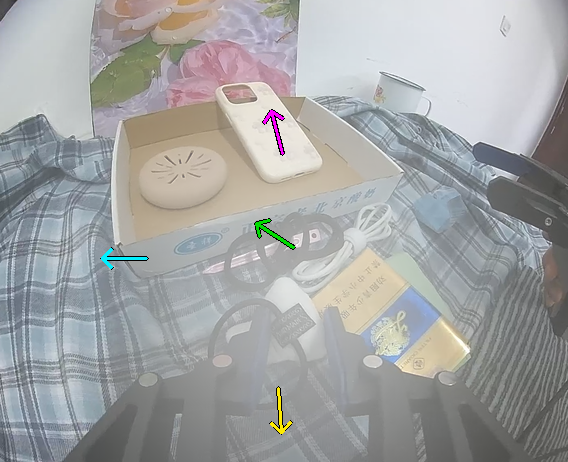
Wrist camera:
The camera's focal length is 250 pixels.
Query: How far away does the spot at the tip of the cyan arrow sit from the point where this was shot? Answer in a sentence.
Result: It's about 141 millimeters away.
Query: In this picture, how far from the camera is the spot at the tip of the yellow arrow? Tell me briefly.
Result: Maybe 97 millimeters.
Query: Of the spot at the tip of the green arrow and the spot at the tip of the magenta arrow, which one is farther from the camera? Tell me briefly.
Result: the spot at the tip of the magenta arrow
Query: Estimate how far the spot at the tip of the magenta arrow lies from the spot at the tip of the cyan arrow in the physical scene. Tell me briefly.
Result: approx 222 millimeters
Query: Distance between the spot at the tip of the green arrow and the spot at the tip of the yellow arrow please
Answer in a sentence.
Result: The distance is about 125 millimeters.
